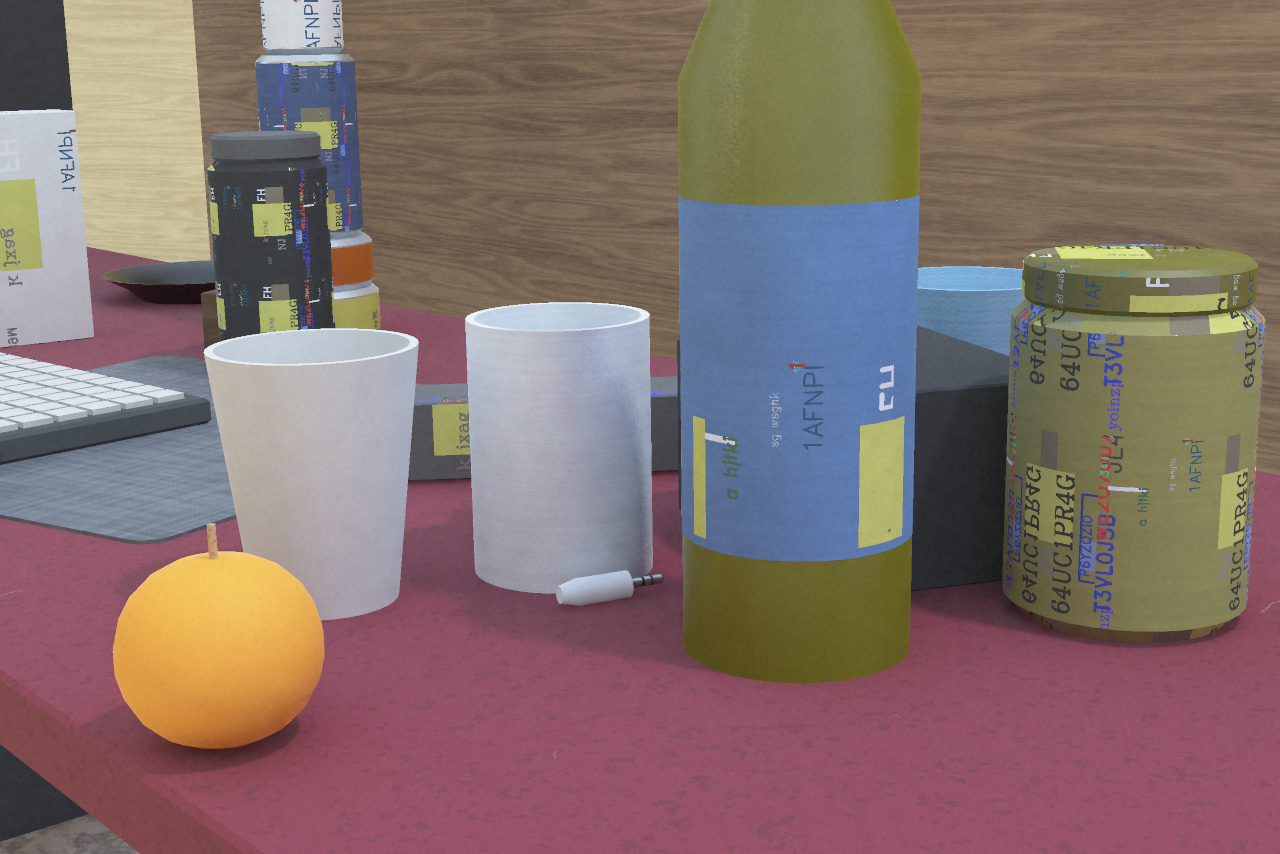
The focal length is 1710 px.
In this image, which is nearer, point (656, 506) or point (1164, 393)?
point (1164, 393)

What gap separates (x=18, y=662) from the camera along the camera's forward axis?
22.36 inches

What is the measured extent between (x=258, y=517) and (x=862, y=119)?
0.251 m

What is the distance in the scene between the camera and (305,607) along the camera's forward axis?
49.1cm

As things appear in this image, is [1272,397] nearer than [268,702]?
No

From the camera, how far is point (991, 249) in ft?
3.569

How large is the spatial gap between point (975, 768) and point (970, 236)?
0.672 meters

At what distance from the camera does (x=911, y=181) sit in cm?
52.3

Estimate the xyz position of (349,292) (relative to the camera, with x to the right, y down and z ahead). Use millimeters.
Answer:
(-198, -91, 1162)

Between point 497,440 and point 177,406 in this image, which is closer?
point 497,440

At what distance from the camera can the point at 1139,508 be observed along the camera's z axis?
554 mm

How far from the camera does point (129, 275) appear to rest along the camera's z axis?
1409mm

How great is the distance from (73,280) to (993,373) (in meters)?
0.763

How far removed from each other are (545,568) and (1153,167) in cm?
53.2

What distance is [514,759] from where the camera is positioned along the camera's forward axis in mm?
485

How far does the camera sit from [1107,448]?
55.3cm

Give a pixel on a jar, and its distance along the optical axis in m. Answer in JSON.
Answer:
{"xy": [1132, 440], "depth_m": 0.550}

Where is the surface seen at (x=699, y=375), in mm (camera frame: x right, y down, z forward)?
(19, -16, 535)
